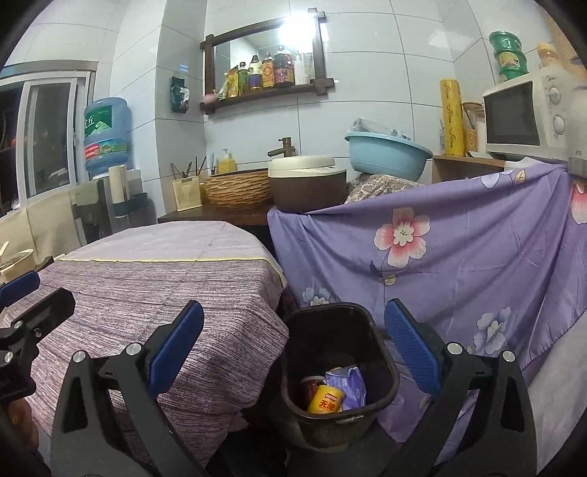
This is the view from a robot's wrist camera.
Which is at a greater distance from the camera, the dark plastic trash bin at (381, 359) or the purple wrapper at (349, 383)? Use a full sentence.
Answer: In terms of distance to the camera, between the dark plastic trash bin at (381, 359) and the purple wrapper at (349, 383) the larger belongs to the purple wrapper.
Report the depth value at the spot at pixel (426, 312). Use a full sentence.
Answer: The spot at pixel (426, 312) is at a depth of 47.6 cm.
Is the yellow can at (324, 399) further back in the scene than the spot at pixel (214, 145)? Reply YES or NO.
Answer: NO
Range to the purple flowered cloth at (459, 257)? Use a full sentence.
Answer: Relative to the camera, the purple flowered cloth at (459, 257) sits at a depth of 40.9 cm.
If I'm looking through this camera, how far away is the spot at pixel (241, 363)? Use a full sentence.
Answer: In camera coordinates, the spot at pixel (241, 363) has a depth of 26.0 cm.
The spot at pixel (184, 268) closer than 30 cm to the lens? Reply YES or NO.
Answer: NO
